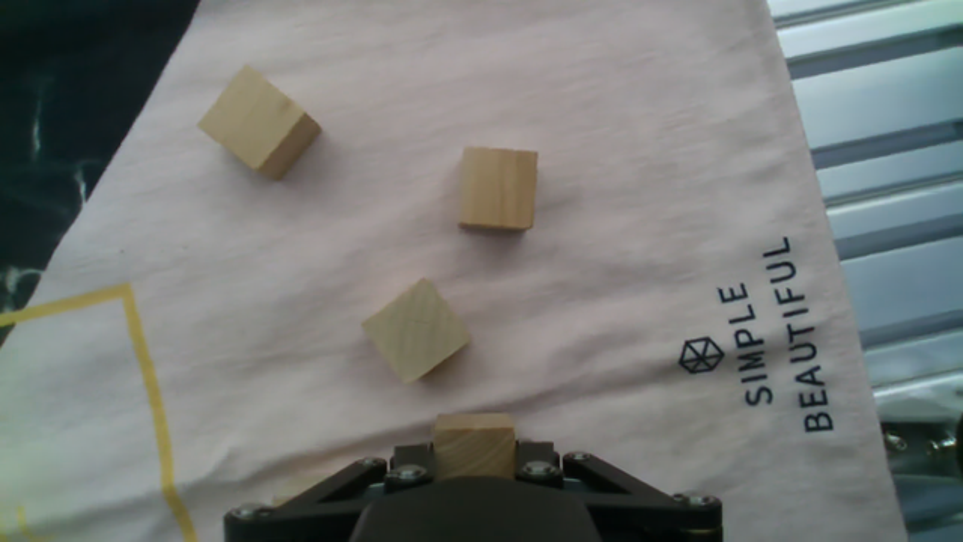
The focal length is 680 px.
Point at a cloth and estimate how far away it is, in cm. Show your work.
Location: (346, 196)
Edges: (48, 270), (840, 270)
Size in pixels = 840 - 48 = 792 px
True size ≈ 33.1 cm
Distance from the camera = focal length * true size / size in pixels = 680 * 33.1 / 792 = 28.4 cm
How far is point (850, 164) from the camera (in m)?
0.293
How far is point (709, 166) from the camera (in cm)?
28.9
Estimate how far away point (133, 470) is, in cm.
28.6
